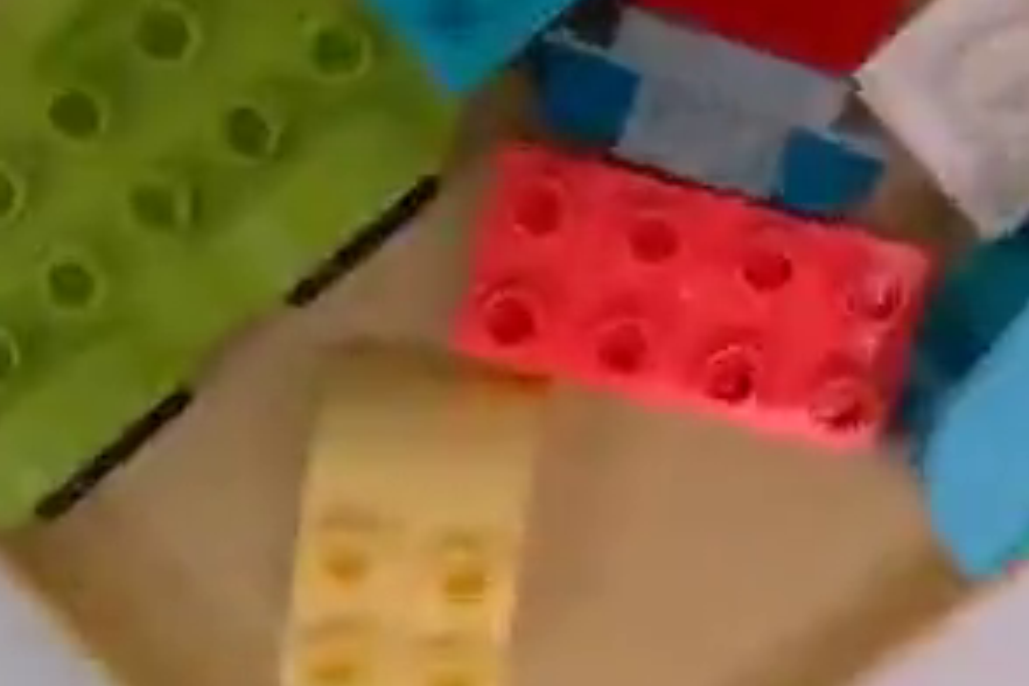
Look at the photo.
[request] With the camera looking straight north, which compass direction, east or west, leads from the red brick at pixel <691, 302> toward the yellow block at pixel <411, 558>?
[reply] West
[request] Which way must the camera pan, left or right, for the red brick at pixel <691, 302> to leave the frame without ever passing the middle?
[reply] Left
